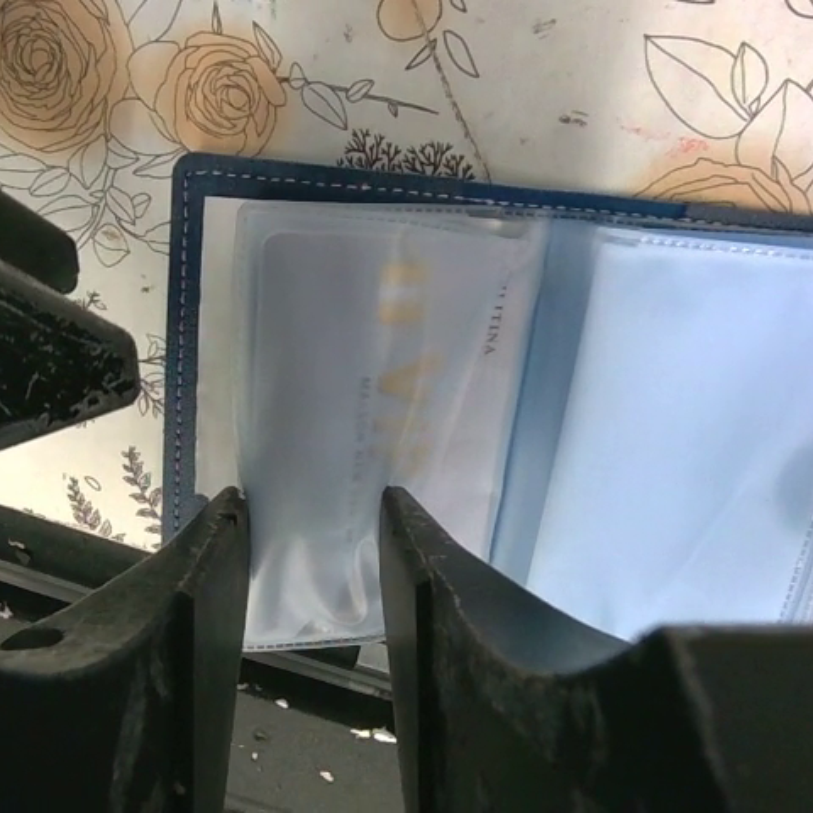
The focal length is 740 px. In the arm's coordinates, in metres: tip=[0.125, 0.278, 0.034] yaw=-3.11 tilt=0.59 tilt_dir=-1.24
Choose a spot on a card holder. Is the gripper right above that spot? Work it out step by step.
Card holder: at (668, 458)
Where the gripper would land: (320, 492)
Error right in the image ≈ 0.069 m
Error up in the image ≈ 0.010 m
Image right, in the arm's axes = (cos(yaw), sin(yaw)) = (cos(-3.11), sin(-3.11)) = (-1.000, -0.032)
Image up, in the arm's axes = (-sin(yaw), cos(yaw)) = (0.032, -1.000)
Move = error right × image right + error up × image up = 0.069 × (-1.000, -0.032) + 0.010 × (0.032, -1.000) = (-0.069, -0.012) m
Target = tip + move = (0.125, 0.278) + (-0.069, -0.012) = (0.056, 0.266) m
Length of the move = √((-0.069)² + (-0.012)²) = 0.070 m
Lined up (within 0.02 m)? 0.070 ≥ 0.02, so no
